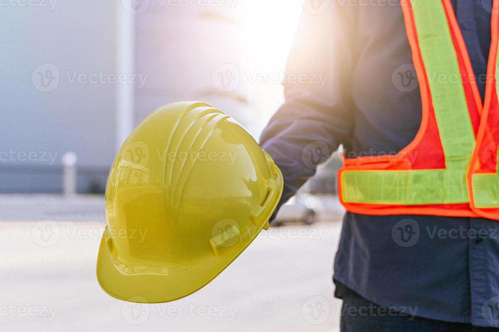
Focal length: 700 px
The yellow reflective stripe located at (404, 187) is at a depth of 37.7 inches.
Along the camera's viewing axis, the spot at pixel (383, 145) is 38.6 inches out.
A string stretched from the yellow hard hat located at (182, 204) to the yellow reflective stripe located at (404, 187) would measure 12.0 inches.
